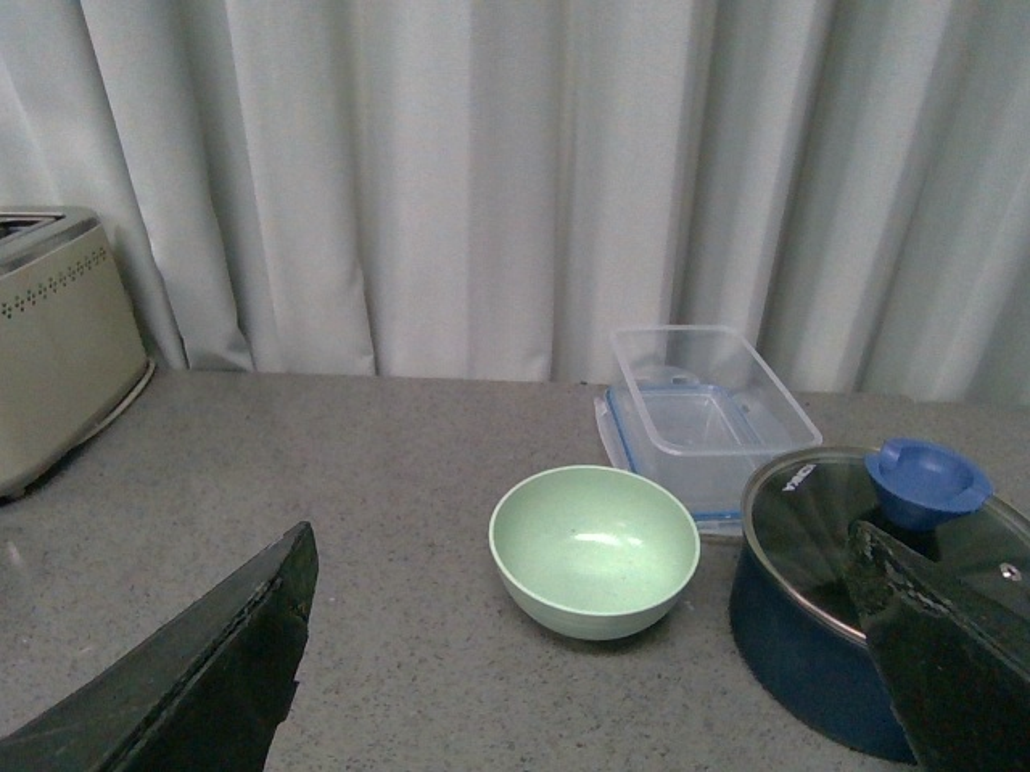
(1) Quick one: depth of the green bowl (cm)? Answer in JSON.
Solution: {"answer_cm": 47.3}
(2) Wider than 9 cm? I mean the green bowl. Answer in JSON.
Solution: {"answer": true}
